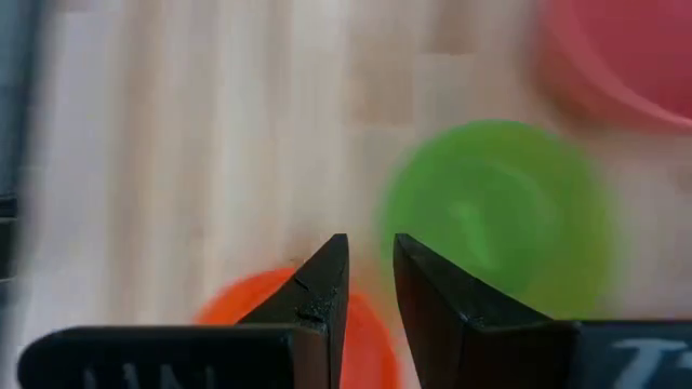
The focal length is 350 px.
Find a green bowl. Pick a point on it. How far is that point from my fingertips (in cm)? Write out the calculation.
Where the fingertips would meet: at (377, 253), depth ≈ 10.9 cm
Green bowl: at (492, 217), depth ≈ 21.9 cm
Forward = object depth − fingertip depth = 21.9 − 10.9 = 11.0 cm
Right of the fingertips ≈ 8.2 cm
Down from the fingertips ≈ -0.3 cm
Total distance = √(forward² + right² + down²) = √(11.0² + 8.2² + (-0.3)²) = 13.7 cm
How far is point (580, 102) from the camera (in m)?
0.220
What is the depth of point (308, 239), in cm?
22.9
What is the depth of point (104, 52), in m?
0.258
